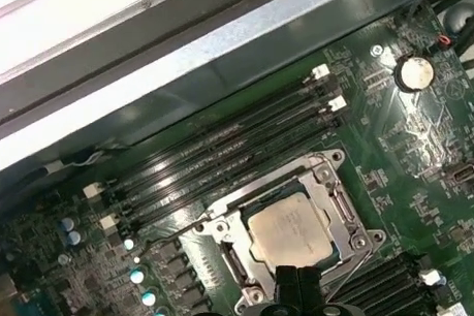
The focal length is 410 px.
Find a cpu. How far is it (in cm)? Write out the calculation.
Position in the image: (293, 231)
Edges: (253, 253), (321, 221)
Span in pixels = √((321 − 253)² + (253 − 221)²) = 75 px
Actual span ≈ 4.5 cm
Depth = focal length × actual span ÷ span in pixels = 410 × 4.5 ÷ 75 = 24.6 cm
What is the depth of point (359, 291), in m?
0.25
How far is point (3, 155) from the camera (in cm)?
10.1
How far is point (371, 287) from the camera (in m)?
0.25
